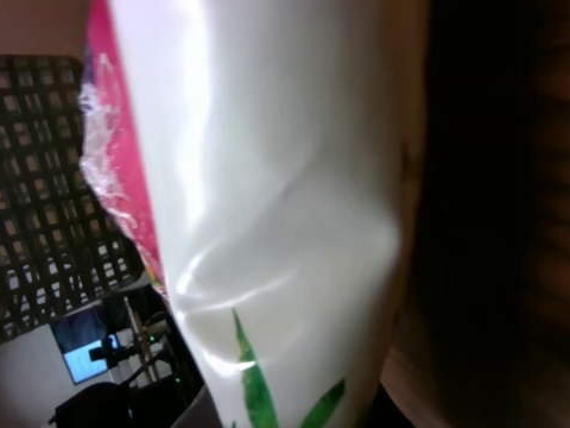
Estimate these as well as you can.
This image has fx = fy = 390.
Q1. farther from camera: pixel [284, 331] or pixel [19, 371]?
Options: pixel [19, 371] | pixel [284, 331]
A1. pixel [19, 371]

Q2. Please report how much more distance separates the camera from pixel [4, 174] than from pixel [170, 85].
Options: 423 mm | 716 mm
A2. 423 mm

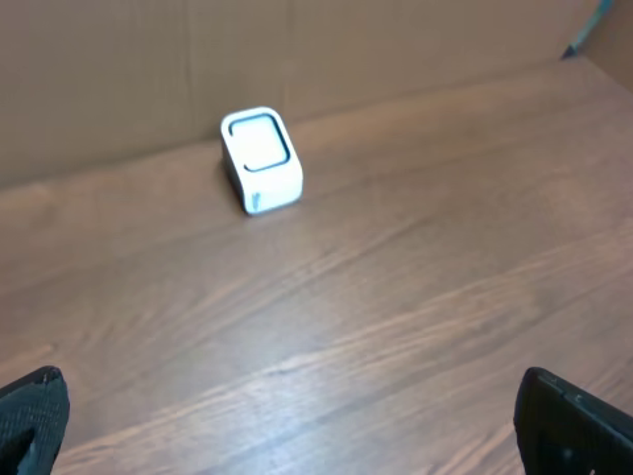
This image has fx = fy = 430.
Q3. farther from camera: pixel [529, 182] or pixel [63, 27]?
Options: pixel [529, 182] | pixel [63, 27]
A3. pixel [529, 182]

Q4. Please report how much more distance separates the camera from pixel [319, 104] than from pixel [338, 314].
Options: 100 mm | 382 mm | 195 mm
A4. 195 mm

